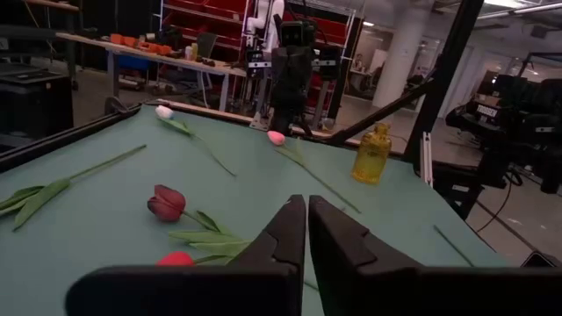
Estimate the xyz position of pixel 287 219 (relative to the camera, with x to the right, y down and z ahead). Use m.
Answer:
(0.001, 0.017, 0.082)

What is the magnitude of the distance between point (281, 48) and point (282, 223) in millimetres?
517

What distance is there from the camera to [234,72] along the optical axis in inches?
108.38

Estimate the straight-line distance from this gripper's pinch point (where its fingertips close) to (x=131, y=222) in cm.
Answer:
31.4

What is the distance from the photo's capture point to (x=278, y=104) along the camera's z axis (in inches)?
28.34

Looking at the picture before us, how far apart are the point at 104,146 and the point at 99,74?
4.993 metres

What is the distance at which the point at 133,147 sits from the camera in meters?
0.531

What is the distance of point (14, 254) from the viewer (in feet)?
0.894

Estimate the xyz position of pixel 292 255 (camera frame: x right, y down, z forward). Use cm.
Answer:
(0.2, 2.1, 6.2)

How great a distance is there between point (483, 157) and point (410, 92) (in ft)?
1.021

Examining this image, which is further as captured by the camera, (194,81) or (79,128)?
(194,81)

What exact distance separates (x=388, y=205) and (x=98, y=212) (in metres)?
0.462

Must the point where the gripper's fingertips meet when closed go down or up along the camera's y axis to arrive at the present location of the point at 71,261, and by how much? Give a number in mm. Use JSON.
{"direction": "down", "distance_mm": 80}

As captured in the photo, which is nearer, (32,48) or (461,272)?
(461,272)

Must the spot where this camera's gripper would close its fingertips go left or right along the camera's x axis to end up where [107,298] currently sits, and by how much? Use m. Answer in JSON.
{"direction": "left", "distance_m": 0.032}

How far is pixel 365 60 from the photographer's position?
482.3 centimetres

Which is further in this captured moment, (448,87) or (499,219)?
(499,219)

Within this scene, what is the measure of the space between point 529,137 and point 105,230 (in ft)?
2.983

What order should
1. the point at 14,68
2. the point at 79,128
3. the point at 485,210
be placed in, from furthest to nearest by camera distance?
the point at 485,210 → the point at 14,68 → the point at 79,128

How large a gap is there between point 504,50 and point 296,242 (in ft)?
19.703

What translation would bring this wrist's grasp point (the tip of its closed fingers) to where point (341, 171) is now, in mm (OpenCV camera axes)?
(119, 5, 526)

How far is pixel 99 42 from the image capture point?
270.8cm

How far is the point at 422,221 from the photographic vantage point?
497mm

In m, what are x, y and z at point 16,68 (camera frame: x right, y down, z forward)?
(-1.962, -0.676, 2.072)

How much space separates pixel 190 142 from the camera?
23.97 inches

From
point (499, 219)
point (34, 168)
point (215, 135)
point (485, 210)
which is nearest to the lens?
point (34, 168)

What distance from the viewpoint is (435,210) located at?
0.550m
